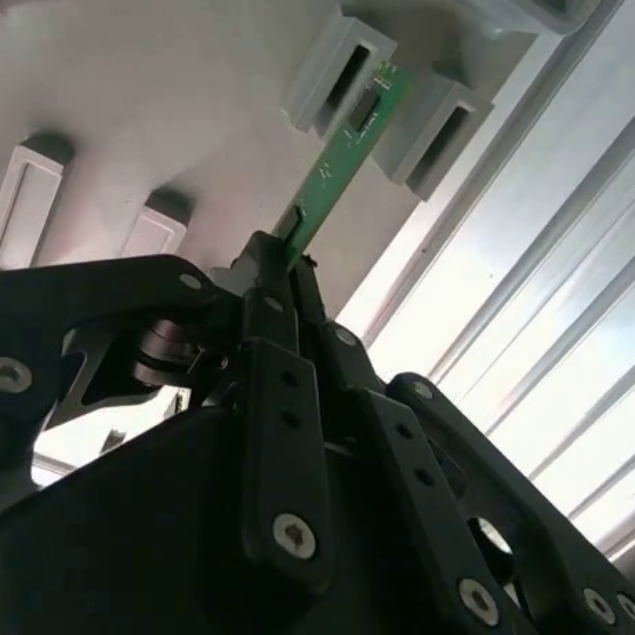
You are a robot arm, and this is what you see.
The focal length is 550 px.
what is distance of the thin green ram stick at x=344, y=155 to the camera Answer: About 6.1 inches
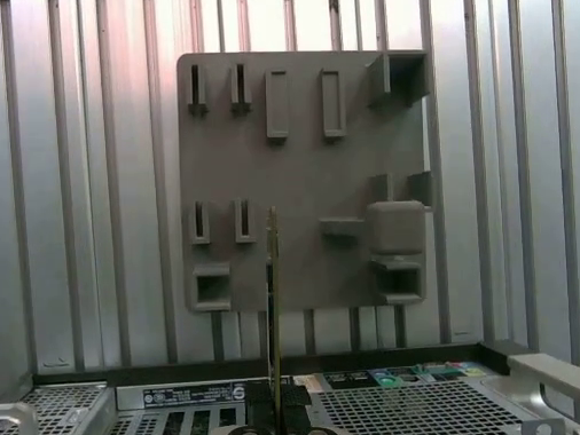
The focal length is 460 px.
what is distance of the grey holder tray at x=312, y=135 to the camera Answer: About 15.0 inches
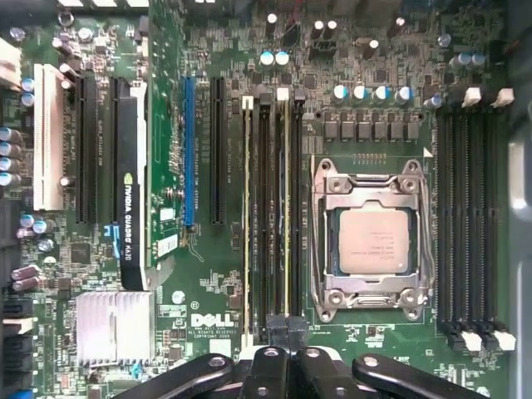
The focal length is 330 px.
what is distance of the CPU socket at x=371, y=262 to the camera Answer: About 8.0 inches
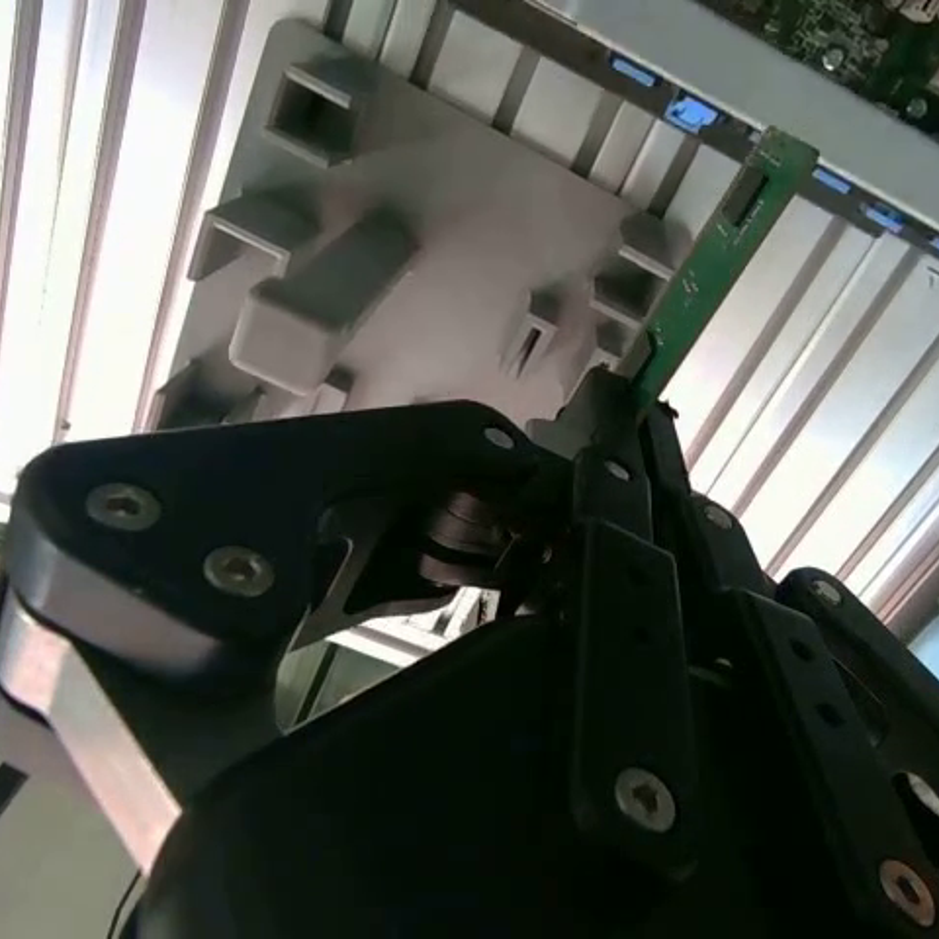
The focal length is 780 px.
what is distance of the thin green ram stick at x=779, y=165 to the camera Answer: About 5.7 inches
